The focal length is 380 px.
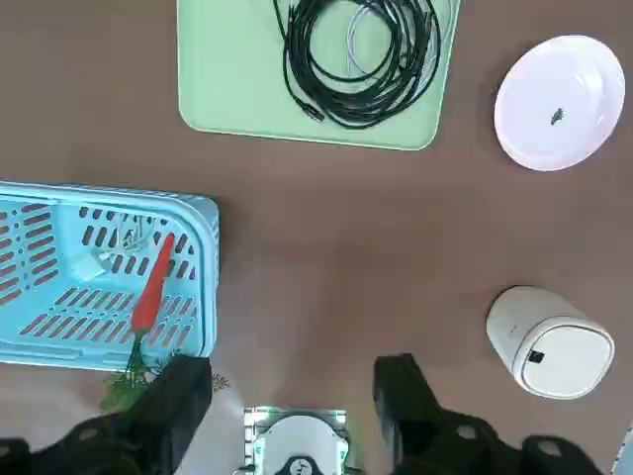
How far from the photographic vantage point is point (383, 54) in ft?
1.755

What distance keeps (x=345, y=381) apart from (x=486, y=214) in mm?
390

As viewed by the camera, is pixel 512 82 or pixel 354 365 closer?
pixel 512 82

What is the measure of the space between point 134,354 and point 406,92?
0.516 meters

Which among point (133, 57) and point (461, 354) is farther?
point (461, 354)

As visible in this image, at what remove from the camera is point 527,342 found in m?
0.532

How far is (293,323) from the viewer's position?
674mm

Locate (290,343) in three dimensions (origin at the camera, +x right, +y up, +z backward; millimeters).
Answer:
(-52, -184, -688)

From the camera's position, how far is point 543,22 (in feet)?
1.715

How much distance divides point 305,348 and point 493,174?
16.98 inches

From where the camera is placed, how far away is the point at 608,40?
0.530 m

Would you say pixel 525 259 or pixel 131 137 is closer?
pixel 131 137

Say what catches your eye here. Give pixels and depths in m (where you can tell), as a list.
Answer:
- green tray (223,70): 0.542 m
- pink plate (560,102): 0.554 m
- coiled black cable (361,55)
- blue basket (203,288): 0.455 m
- small white lidded bin (549,340): 0.528 m
- pale charger (100,264): 0.614 m

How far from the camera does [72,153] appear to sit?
0.578 m

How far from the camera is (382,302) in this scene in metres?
0.661

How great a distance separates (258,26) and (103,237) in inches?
16.04

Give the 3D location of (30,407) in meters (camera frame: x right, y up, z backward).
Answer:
(-0.555, -0.318, -0.728)

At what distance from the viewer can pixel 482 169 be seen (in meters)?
0.589
